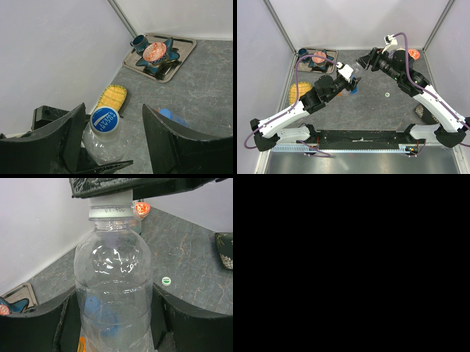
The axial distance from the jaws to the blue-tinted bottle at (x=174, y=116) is 0.090 metres.
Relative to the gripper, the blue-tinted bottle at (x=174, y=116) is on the right.
